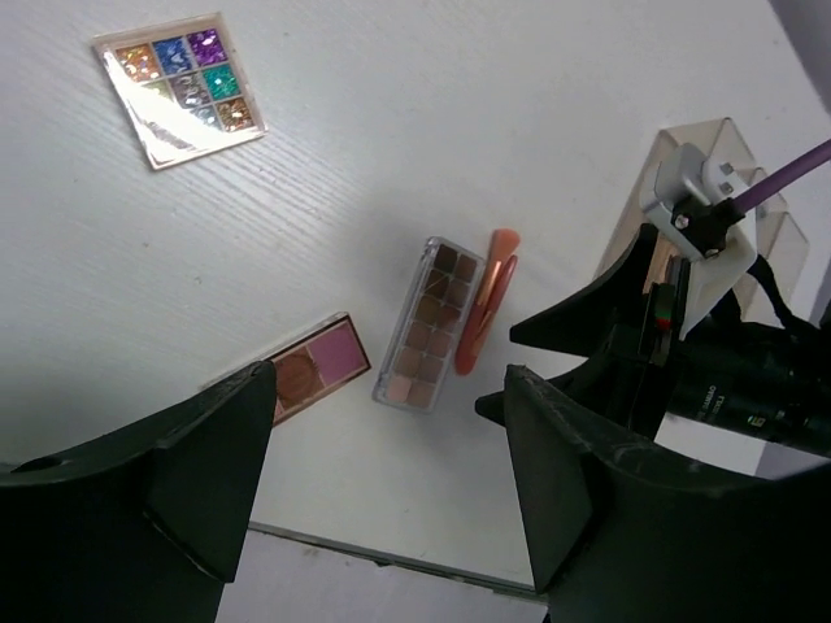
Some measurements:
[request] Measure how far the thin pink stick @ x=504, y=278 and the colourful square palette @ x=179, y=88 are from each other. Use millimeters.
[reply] 265 mm.
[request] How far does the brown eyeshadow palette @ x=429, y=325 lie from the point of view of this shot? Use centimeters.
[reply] 39.2 cm.
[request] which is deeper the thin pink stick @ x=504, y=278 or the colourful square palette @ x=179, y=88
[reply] The thin pink stick.
